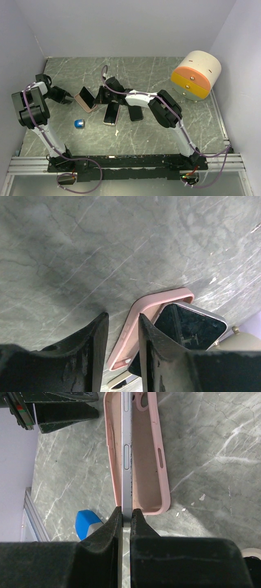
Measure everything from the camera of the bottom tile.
Measured from the camera, the open case at pixel (146, 466) is 191mm away.
The actual distance between the open case at pixel (146, 466) and the point at (157, 538) is close to 161mm.
The camera depth at the point at (260, 479) is 118mm.
Of the point at (127, 475) and the point at (157, 538), the one nearer the lens is the point at (157, 538).
Measured from the camera, the point at (169, 453) is 169mm away.
Between the point at (12, 488) and the point at (93, 473), the one lying at greater depth is the point at (12, 488).
From where the picture was taken, the point at (180, 417) is about 157mm away.
